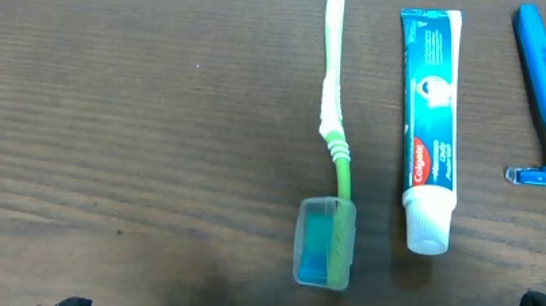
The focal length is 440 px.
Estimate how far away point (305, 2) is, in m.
0.259
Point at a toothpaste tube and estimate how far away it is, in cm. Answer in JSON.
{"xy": [431, 26], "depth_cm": 23.3}
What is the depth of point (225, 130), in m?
0.217
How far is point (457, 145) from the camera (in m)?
0.211
